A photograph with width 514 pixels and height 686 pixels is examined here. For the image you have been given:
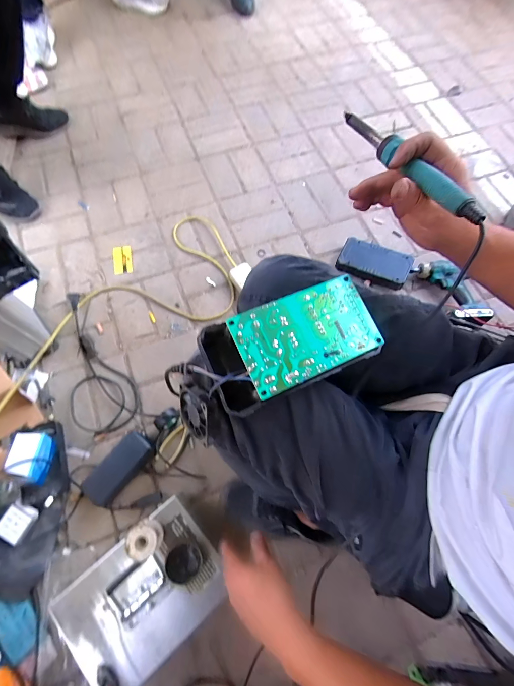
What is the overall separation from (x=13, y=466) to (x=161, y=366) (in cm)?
35.0

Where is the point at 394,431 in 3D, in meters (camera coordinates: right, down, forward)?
(0.176, 0.115, 0.389)

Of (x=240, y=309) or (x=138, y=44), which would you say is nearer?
(x=240, y=309)

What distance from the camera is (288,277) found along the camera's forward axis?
39.2cm

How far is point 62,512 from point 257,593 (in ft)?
1.68

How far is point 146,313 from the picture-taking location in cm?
81.4

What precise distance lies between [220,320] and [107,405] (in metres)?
0.36

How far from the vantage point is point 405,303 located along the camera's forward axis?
419 mm

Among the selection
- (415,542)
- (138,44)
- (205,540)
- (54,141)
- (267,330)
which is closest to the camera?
(267,330)

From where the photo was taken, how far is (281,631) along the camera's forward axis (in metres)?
0.32

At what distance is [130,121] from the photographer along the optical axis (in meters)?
1.07

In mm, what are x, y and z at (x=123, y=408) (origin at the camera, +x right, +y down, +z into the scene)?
(-318, 157, 698)

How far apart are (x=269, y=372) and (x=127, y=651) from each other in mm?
571

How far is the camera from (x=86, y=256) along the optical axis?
86.6 cm

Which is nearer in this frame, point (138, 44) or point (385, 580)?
point (385, 580)

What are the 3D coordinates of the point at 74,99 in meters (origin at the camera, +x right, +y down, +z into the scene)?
(-0.659, -0.874, 1.089)

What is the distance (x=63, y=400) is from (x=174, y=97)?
1.10m

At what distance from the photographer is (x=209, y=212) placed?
0.93 meters

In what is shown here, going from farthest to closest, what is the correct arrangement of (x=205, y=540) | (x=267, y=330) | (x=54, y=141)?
(x=54, y=141) > (x=205, y=540) > (x=267, y=330)

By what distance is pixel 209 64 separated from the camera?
115.3 cm

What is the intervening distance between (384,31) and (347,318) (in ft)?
5.29

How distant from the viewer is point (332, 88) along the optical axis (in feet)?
3.77

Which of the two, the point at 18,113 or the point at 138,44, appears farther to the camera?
the point at 138,44
